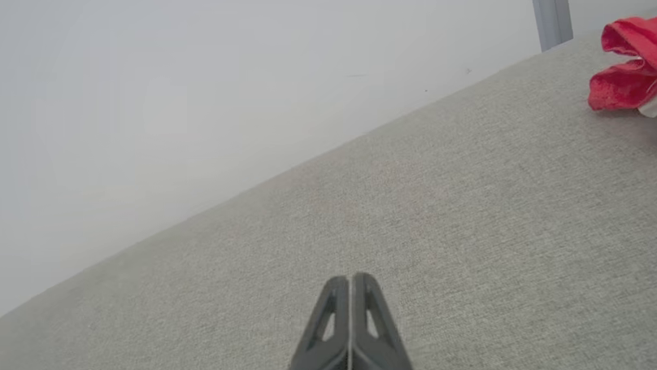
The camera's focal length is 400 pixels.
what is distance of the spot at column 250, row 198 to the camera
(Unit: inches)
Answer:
About 17.0 in
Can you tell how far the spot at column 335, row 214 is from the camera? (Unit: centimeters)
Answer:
About 31.7 cm
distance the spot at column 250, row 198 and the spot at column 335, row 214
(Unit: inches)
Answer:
About 5.7 in
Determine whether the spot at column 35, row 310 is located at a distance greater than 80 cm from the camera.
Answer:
Nope
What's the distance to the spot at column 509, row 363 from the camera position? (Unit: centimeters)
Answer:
About 16.5 cm
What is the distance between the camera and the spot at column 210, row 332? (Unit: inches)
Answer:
About 10.8 in
